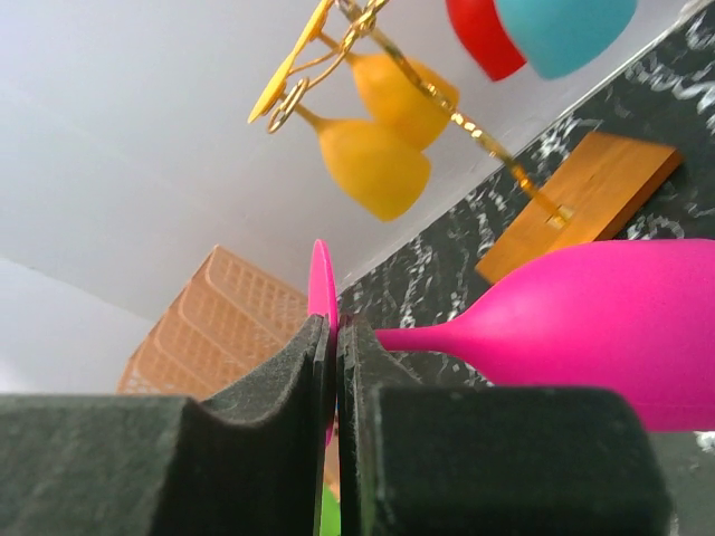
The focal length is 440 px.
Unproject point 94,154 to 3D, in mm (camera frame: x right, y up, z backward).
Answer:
(-446, 199, -735)

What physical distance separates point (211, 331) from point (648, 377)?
23.83 inches

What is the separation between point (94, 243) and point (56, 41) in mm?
387

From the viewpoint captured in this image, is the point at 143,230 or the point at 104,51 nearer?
the point at 104,51

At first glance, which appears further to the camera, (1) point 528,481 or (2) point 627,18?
(2) point 627,18

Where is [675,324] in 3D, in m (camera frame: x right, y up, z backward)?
(0.104, -0.017, -0.143)

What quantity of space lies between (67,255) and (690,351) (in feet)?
3.390

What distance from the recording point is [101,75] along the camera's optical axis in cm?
64.4

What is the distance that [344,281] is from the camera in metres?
0.885

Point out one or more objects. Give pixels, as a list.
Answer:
- pink wine glass [603, 336]

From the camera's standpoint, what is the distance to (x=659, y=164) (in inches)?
16.63

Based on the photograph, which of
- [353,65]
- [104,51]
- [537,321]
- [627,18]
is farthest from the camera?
[104,51]

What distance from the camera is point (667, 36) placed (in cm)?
52.7

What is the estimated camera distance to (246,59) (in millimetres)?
620

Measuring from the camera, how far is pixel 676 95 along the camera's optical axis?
47.2cm

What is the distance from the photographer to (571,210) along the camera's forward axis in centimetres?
48.3

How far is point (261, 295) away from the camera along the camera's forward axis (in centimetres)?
65.8

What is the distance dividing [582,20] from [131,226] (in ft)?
2.632
